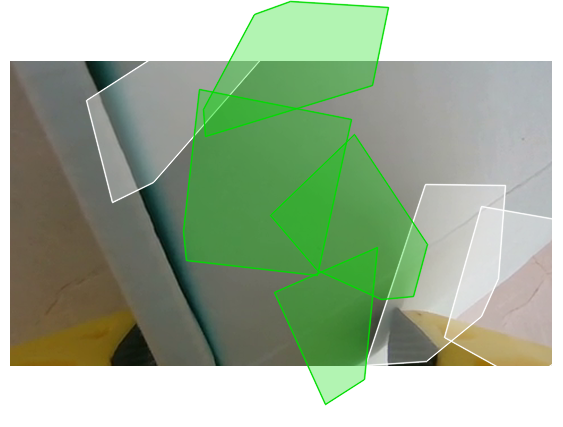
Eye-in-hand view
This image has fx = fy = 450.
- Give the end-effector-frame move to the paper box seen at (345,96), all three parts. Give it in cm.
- Right: 1.0 centimeters, then up: 5.3 centimeters, then back: 0.7 centimeters
